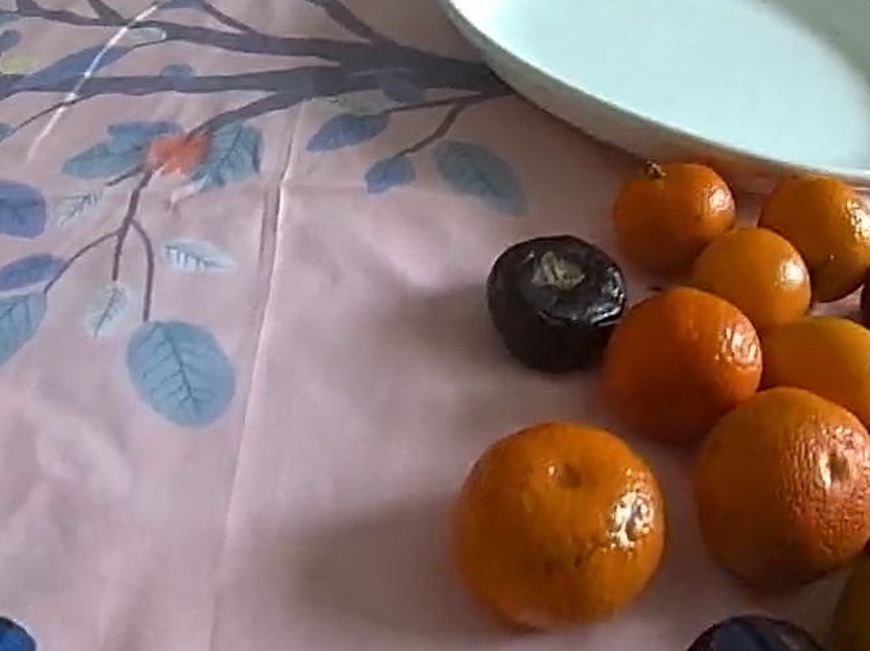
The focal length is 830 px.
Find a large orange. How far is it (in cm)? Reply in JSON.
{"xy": [559, 525], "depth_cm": 15.5}
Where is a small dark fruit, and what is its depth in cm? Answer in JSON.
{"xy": [559, 295], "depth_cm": 21.3}
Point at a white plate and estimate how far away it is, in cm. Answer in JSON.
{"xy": [664, 35], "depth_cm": 34.0}
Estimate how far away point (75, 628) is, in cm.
17.0
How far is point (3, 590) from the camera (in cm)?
17.5
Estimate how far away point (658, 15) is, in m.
0.356
